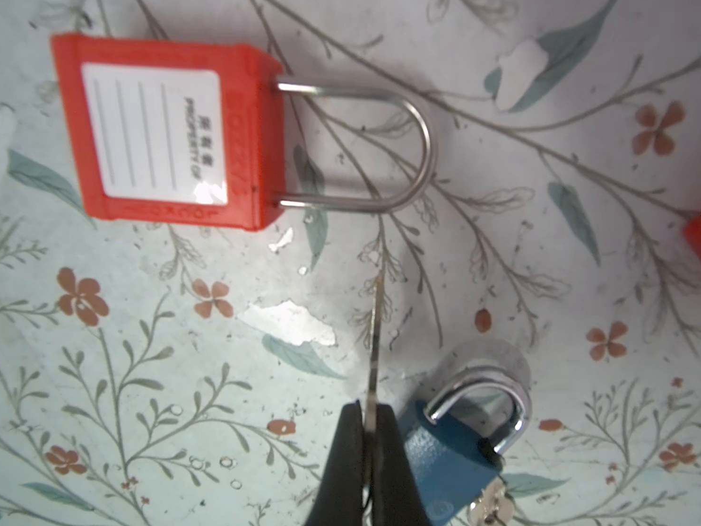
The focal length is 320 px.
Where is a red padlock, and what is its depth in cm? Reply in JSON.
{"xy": [175, 111], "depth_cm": 7.1}
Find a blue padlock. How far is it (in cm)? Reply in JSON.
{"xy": [455, 460], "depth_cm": 10.5}
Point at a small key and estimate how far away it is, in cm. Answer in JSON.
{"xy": [490, 511], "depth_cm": 13.0}
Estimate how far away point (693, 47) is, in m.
0.080
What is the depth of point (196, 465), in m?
0.131
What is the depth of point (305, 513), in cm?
13.7
